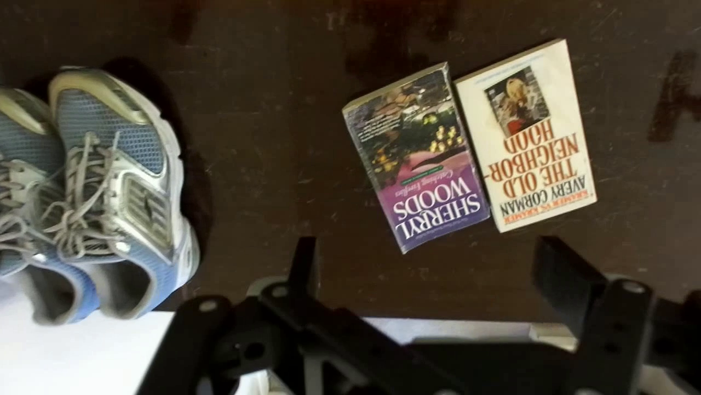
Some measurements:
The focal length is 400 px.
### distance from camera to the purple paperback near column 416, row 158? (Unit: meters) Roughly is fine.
about 0.42 m

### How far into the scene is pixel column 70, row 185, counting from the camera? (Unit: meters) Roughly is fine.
about 0.39 m

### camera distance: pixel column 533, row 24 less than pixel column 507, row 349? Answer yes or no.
no

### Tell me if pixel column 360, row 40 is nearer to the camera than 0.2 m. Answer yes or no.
no

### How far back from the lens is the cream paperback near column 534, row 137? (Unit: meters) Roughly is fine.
about 0.43 m

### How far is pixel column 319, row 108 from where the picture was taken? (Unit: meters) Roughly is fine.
about 0.43 m

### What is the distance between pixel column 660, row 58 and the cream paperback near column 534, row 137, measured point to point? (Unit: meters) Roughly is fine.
about 0.13 m

